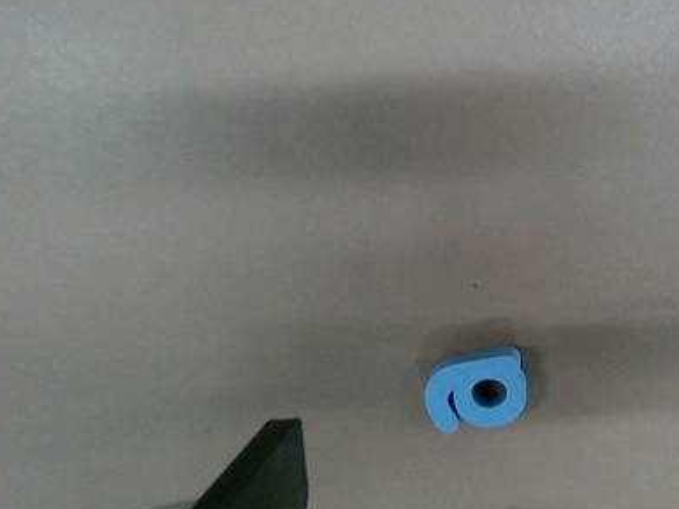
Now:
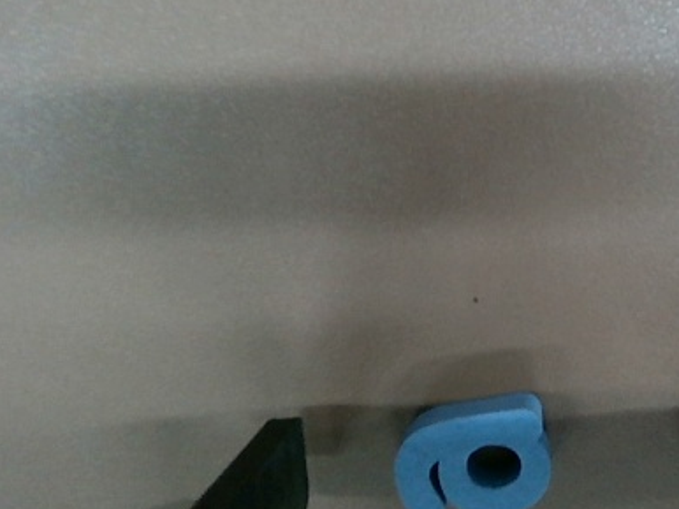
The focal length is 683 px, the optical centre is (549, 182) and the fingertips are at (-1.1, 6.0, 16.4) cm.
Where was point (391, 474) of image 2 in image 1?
[422, 400]
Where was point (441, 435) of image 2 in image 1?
[453, 373]
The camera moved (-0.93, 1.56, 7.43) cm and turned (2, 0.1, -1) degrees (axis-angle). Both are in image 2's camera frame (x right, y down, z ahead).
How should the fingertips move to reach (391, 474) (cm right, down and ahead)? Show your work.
Same point in image 1: (422, 400)
Lens distortion: small
Without the rotation = (422, 400) rotated by (-2, -0.1, 1) degrees = (415, 424)
Parallax in y = 424 - 474 = -50 px
Pixels from centre = 424 - 182 = 242 px
Depth = (focal length * move down - pixels from centre * move ahead) / parallax = (683 * 1.56 - 242 * 7.43) / (-50) = (1065.48 - 1798.06) / (-50) = -732.58 / (-50) = 14.7 cm
Right of the camera = (x - centre x) * depth / focal length = (391 - 549) * 14.7 / 683 = -3.4 cm
Down from the camera = (y - centre y) * depth / focal length = (474 - 182) * 14.7 / 683 = 6.3 cm
Offset = (right, down, depth) - fingertips = (-3.4, 6.3, 14.7) - (-1.1, 6.0, 16.4) = (-2.3, 0.3, -1.7) cm
If I closed now, would that point be between the fingertips? maybe
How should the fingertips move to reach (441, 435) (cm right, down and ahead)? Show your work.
Same point in image 1: (453, 373)
Lens distortion: small
Without the rotation = (453, 373) rotated by (-2, -0.1, 1) degrees = (447, 397)
Parallax in y = 397 - 435 = -38 px
Pixels from centre = 397 - 182 = 215 px
Depth = (focal length * move down - pixels from centre * move ahead) / parallax = (683 * 1.56 - 215 * 7.43) / (-38) = (1065.48 - 1597.45) / (-38) = -531.97 / (-38) = 14.0 cm
Right of the camera = (x - centre x) * depth / focal length = (441 - 549) * 14.0 / 683 = -2.2 cm
Down from the camera = (y - centre y) * depth / focal length = (435 - 182) * 14.0 / 683 = 5.2 cm
Offset = (right, down, depth) - fingertips = (-2.2, 5.2, 14.0) - (-1.1, 6.0, 16.4) = (-1.1, -0.8, -2.4) cm
If I closed now, would that point be between the fingertips? maybe
